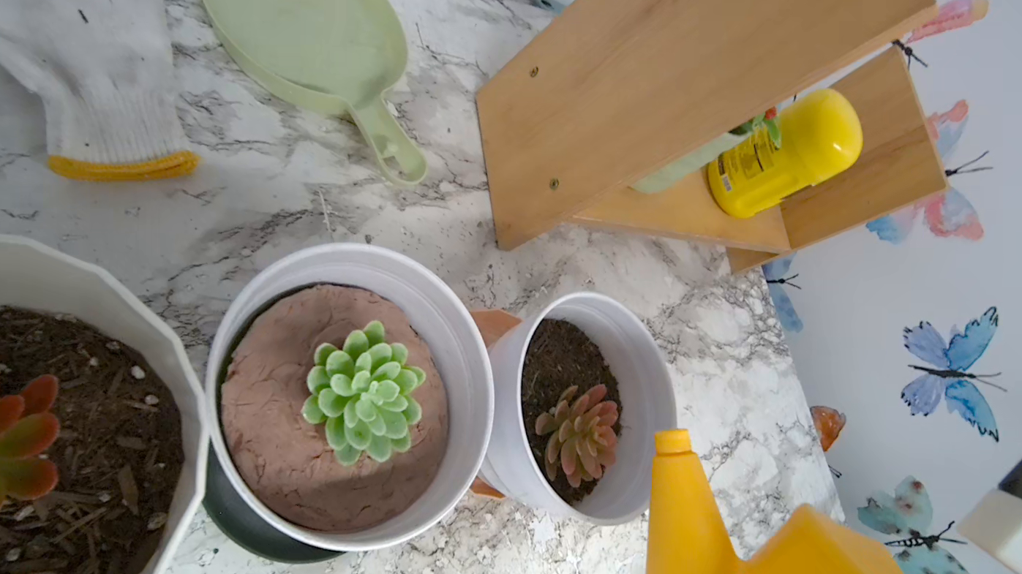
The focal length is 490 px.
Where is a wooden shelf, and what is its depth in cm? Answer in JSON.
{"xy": [698, 48], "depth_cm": 31.3}
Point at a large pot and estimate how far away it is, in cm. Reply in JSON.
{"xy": [13, 251], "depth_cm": 16.2}
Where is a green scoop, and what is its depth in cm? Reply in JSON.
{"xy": [312, 34], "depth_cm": 38.3}
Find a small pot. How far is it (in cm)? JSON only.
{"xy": [644, 366], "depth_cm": 34.3}
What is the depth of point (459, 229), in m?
0.42
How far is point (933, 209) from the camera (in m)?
0.60
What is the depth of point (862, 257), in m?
0.66
